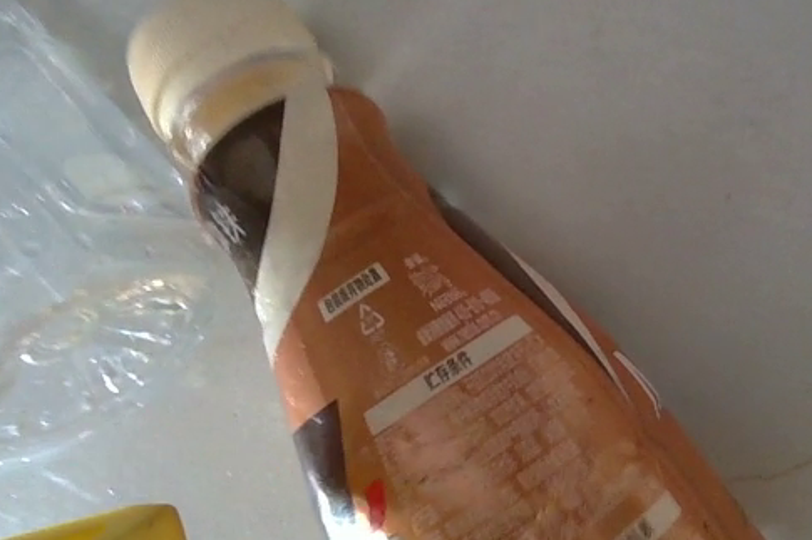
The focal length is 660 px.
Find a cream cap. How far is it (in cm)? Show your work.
Position in the image: (218, 52)
Opposite edges: (134, 90), (285, 3)
Size in pixels = √((285 − 134)² + (90 − 3)²) = 174 px
Real size ≈ 3.1 cm
Depth = focal length × real size ÷ size in pixels = 660 × 3.1 ÷ 174 = 11.8 cm
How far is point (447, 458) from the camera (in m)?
0.081
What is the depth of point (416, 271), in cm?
8.9
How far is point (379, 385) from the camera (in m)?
0.088
